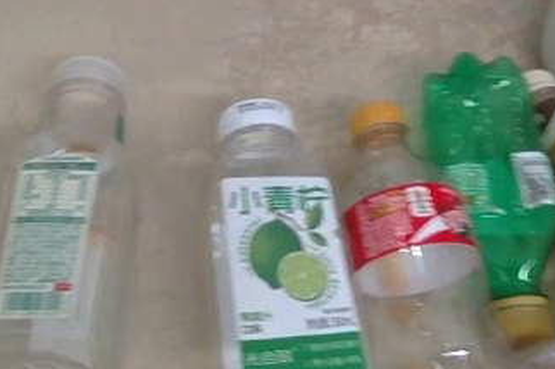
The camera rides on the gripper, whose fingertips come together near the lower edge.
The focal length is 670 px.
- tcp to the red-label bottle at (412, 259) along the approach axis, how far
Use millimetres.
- Around 169 mm forward.
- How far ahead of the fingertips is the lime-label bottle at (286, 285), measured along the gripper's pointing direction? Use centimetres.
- Roughly 15.9 cm.
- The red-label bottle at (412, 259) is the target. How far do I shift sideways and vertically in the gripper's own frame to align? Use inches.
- In the gripper's own frame, pointing the fingers straight at the red-label bottle at (412, 259) calls for a shift of 2.0 in right and 4.5 in down.
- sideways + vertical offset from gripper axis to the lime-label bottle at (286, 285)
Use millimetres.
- The gripper should go 5 mm left and 120 mm down.
